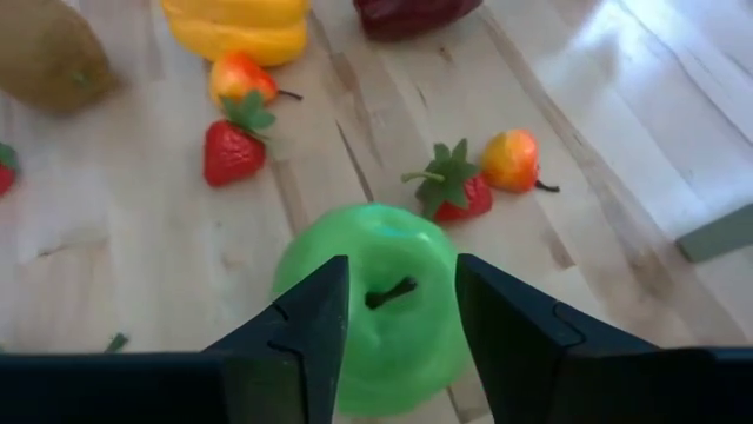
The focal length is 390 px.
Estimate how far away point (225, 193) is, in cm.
20.5
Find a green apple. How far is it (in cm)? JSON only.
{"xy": [367, 309], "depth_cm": 12.3}
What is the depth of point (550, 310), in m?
0.071
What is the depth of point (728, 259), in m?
0.200
